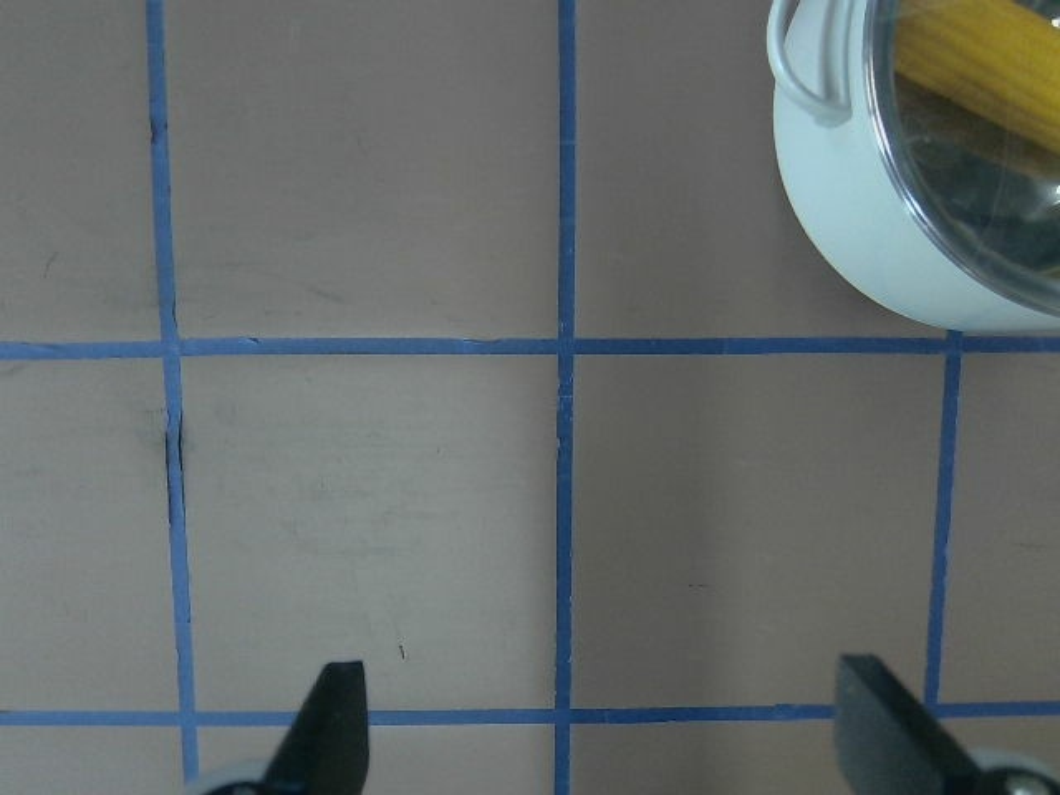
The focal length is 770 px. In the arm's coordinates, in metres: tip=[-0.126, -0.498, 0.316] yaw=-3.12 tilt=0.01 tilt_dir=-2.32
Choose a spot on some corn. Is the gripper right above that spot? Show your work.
Corn: pixel (981, 53)
Where the gripper would land: (549, 444)
Error right in the image ≈ 0.207 m
Error up in the image ≈ 0.202 m
Image right, in the arm's axes = (cos(yaw), sin(yaw)) = (cos(-3.12), sin(-3.12)) = (-1.000, -0.022)
Image up, in the arm's axes = (-sin(yaw), cos(yaw)) = (0.022, -1.000)
Move = error right * image right + error up * image up = 0.207 * (-1.000, -0.022) + 0.202 * (0.022, -1.000) = (-0.203, -0.207) m
Target = tip + move = (-0.126, -0.498) + (-0.203, -0.207) = (-0.329, -0.705) m
Length of the move = sqrt((-0.203)^2 + (-0.207)^2) = 0.290 m
Lined up (within 0.02 m)? 0.290 >= 0.02, so no
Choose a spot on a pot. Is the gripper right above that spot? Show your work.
Pot: pixel (921, 186)
Where the gripper would land: (549, 444)
Error right in the image ≈ 0.158 m
Error up in the image ≈ 0.132 m
Image right, in the arm's axes = (cos(yaw), sin(yaw)) = (cos(-3.12), sin(-3.12)) = (-1.000, -0.022)
Image up, in the arm's axes = (-sin(yaw), cos(yaw)) = (0.022, -1.000)
Move = error right * image right + error up * image up = 0.158 * (-1.000, -0.022) + 0.132 * (0.022, -1.000) = (-0.155, -0.135) m
Target = tip + move = (-0.126, -0.498) + (-0.155, -0.135) = (-0.281, -0.633) m
Length of the move = sqrt((-0.155)^2 + (-0.135)^2) = 0.206 m
Lined up (within 0.02 m)? 0.206 >= 0.02, so no
